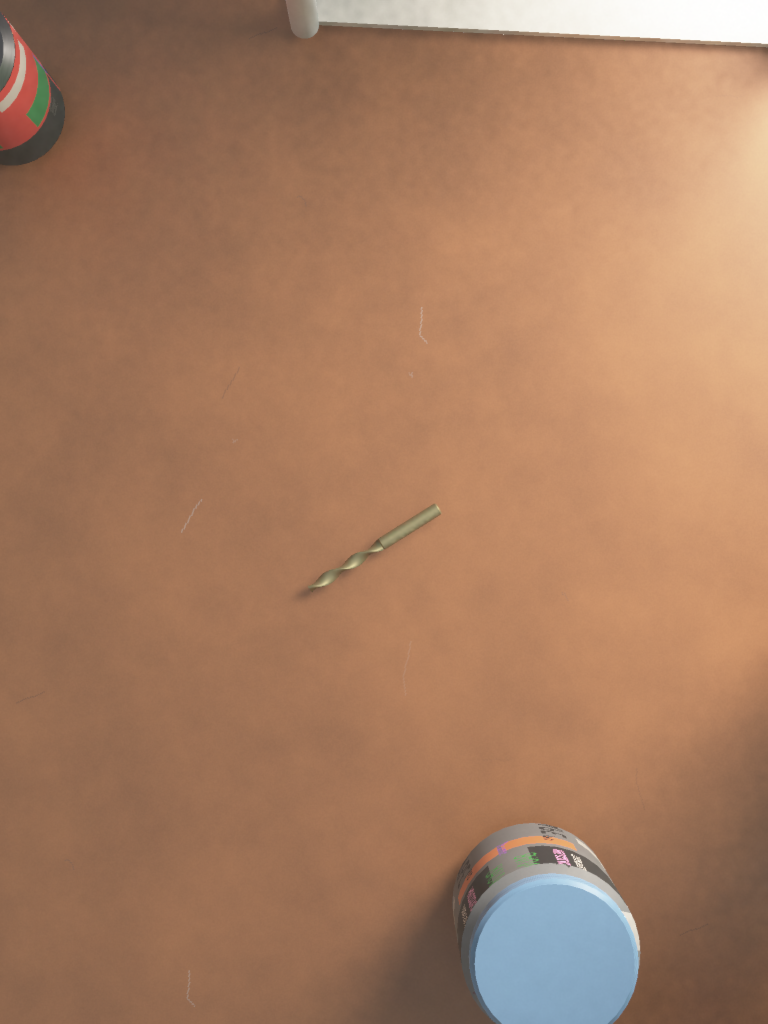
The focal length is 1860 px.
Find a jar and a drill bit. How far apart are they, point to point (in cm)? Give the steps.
Jar: pixel (543, 930), depth ≈ 80.5 cm
Drill bit: pixel (379, 545), depth ≈ 92.9 cm
Gap across the image ≈ 17.9 cm
Depth gap = 92.9 - 80.5 = 12.4 cm
Total distance = √(gap across the image² + depth gap²) = √(17.9² + 12.4²) = 21.8 cm
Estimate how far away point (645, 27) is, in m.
0.925
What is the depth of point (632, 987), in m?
0.806
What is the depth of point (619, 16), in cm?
92.5
